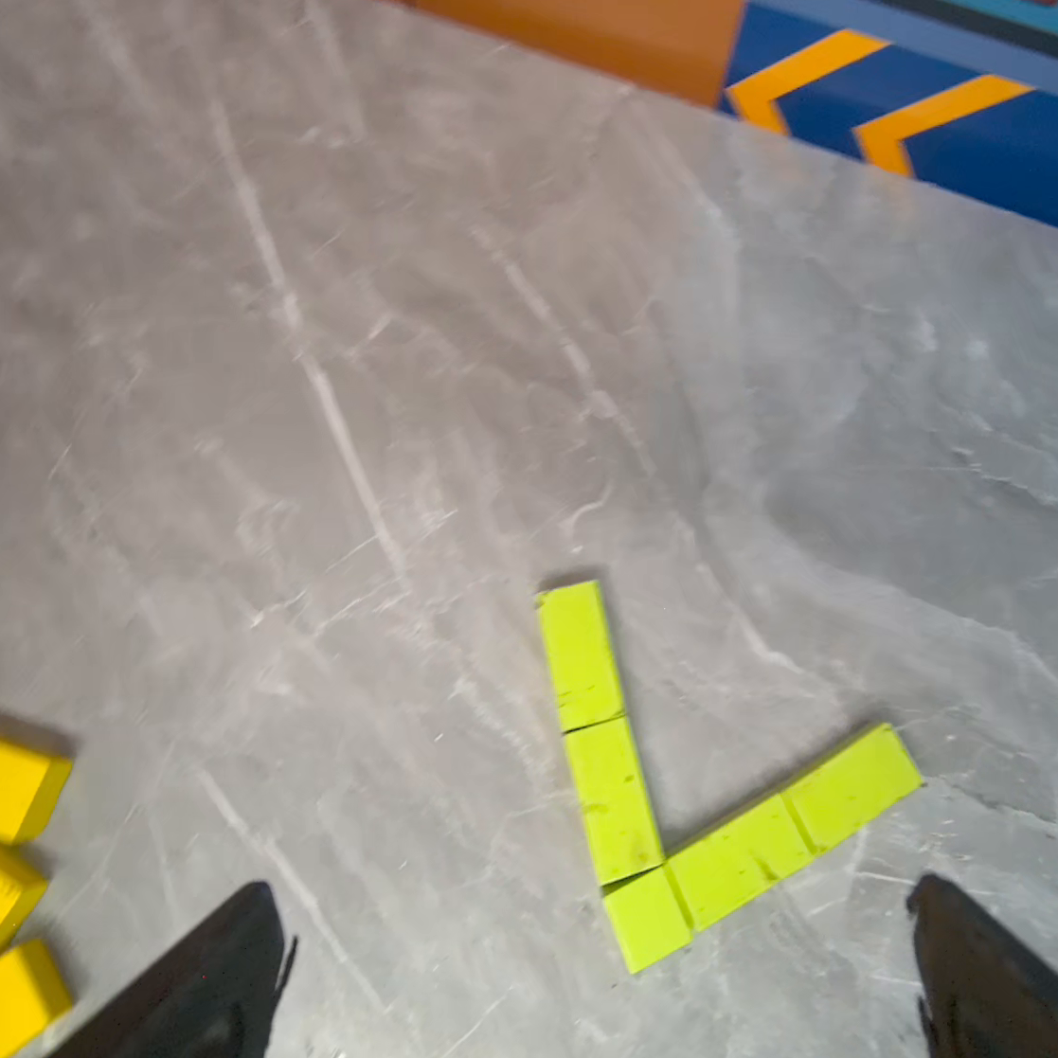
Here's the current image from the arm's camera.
[request] longest dimension the lime-green block at column 867, row 774
(Unit: centimetres) Just the number.
[reply] 6.0
